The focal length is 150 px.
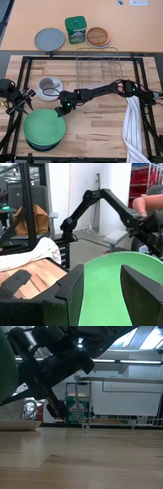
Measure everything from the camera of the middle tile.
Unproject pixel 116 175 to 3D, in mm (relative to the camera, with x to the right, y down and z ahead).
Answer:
(844, -1658, 3497)

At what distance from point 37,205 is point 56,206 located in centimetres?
157.0

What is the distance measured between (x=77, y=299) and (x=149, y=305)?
3.6 cm

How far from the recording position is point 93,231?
432.4 centimetres

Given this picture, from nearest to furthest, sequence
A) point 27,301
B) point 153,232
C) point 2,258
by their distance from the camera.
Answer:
point 27,301, point 153,232, point 2,258

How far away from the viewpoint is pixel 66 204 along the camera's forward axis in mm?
3472

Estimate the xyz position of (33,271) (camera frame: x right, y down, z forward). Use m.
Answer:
(-0.198, 0.112, 0.613)

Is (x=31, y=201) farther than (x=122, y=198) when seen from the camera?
No

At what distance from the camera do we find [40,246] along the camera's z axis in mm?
829

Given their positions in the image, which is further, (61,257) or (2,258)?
(61,257)

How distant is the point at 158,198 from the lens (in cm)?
67.9

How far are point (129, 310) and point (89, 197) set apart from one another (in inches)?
24.85

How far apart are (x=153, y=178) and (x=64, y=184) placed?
8.023 ft

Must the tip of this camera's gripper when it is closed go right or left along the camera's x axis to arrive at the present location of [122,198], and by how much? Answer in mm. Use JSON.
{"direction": "right", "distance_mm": 1008}

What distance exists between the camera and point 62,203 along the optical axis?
135.53 inches

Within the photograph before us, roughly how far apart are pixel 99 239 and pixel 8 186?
2.358m

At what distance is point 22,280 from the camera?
0.232 m

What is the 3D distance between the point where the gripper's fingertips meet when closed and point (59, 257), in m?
0.763

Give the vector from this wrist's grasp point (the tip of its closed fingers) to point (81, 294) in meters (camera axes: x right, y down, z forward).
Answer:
(-0.013, 0.011, -0.018)

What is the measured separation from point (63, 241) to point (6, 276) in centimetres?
45.0

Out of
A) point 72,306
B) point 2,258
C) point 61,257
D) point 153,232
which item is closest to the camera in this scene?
point 72,306

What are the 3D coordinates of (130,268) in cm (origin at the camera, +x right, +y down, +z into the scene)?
(3.2, 1.6, 9.6)

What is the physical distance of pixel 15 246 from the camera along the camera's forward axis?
32.25 inches

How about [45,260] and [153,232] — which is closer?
[153,232]

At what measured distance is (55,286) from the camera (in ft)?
0.233

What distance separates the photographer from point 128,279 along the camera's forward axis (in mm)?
85

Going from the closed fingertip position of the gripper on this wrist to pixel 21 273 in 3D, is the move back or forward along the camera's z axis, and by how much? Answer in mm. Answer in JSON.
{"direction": "forward", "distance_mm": 126}
